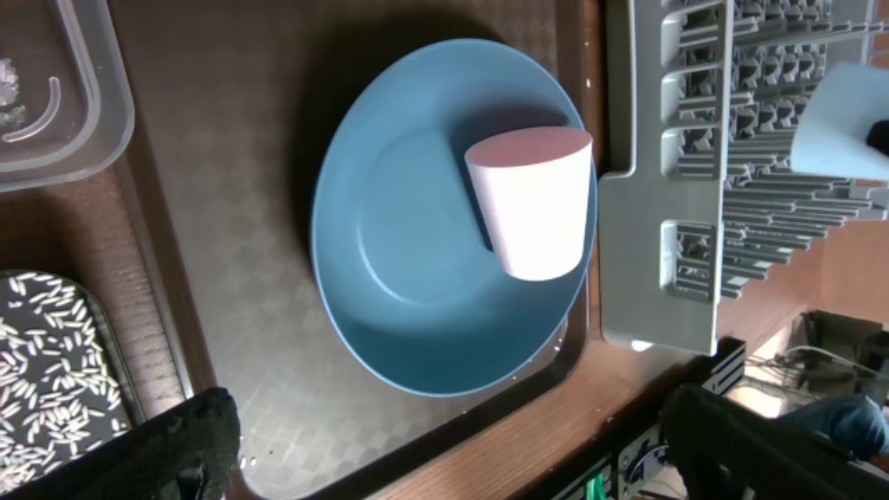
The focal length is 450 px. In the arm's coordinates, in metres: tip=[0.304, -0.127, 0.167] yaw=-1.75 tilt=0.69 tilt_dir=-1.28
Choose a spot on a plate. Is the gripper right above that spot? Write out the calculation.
Plate: at (403, 250)
Going straight down, the gripper lands at: (247, 269)
Error right in the picture ≈ 0.093 m
Error up in the picture ≈ 0.002 m
Picture right, in the arm's axes = (cos(yaw), sin(yaw)) = (cos(-1.75), sin(-1.75)) = (-0.178, -0.984)
Picture up, in the arm's axes = (-sin(yaw), cos(yaw)) = (0.984, -0.178)
Move = error right · picture right + error up · picture up = 0.093 · (-0.178, -0.984) + 0.002 · (0.984, -0.178) = (-0.015, -0.092) m
Goal = tip + move = (0.304, -0.127) + (-0.015, -0.092) = (0.289, -0.219) m
Length of the move = √((-0.015)² + (-0.092)²) = 0.093 m
Lined up (within 0.02 m)? 0.093 ≥ 0.02, so no
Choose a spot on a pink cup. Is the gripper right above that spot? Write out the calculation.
Pink cup: at (535, 202)
Going straight down, the gripper lands at: (247, 269)
Error right in the picture ≈ 0.141 m
Error up in the picture ≈ 0.035 m
Picture right, in the arm's axes = (cos(yaw), sin(yaw)) = (cos(-1.75), sin(-1.75)) = (-0.178, -0.984)
Picture up, in the arm's axes = (-sin(yaw), cos(yaw)) = (0.984, -0.178)
Move = error right · picture right + error up · picture up = 0.141 · (-0.178, -0.984) + 0.035 · (0.984, -0.178) = (0.009, -0.145) m
Goal = tip + move = (0.304, -0.127) + (0.009, -0.145) = (0.313, -0.272) m
Length of the move = √(0.009² + (-0.145)²) = 0.145 m
Lined up (within 0.02 m)? 0.145 ≥ 0.02, so no
